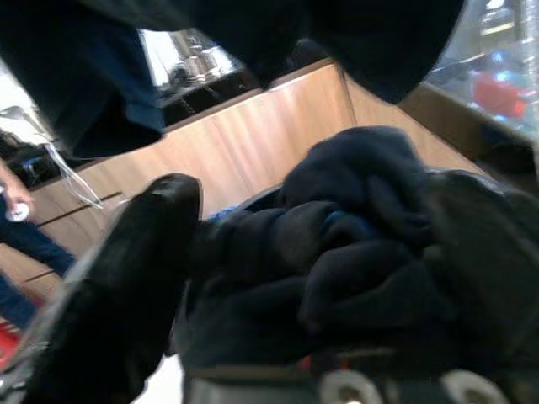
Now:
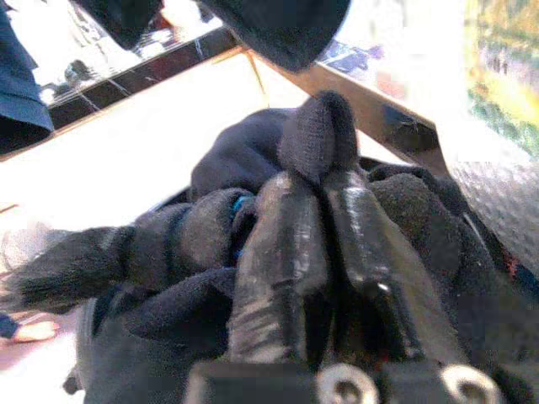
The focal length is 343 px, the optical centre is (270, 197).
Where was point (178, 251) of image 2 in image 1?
[271, 250]
